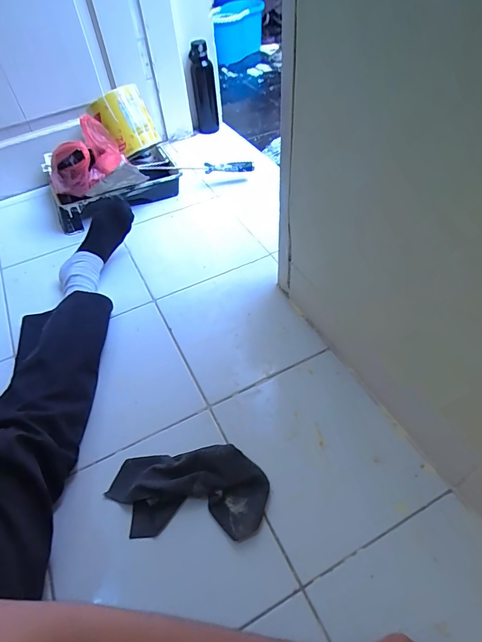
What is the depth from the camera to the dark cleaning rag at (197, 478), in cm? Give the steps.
Opposite edges: (106, 492), (269, 497)
True size parallel to the image plane ≈ 24.2 cm
Size in the image = √((269 − 106)² + (497 − 492)²) = 163 px
Focal length ≈ 390 px
Depth = focal length × true size / size in the image = 390 × 24.2 / 163 = 57.9 cm
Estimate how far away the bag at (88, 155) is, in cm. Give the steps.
Opposite edges: (53, 188), (112, 137)
True size parallel to the image plane ≈ 19.1 cm
Size in the image = √((112 − 53)² + (188 − 137)²) = 78 px
Depth = focal length × true size / size in the image = 390 × 19.1 / 78 = 95.5 cm
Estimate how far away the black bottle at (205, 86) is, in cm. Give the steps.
Opposite edges: (197, 39), (209, 133)
True size parallel to the image plane ≈ 31.5 cm
Size in the image = √((209 − 197)² + (133 − 39)²) = 95 px
Depth = focal length × true size / size in the image = 390 × 31.5 / 95 = 129.3 cm
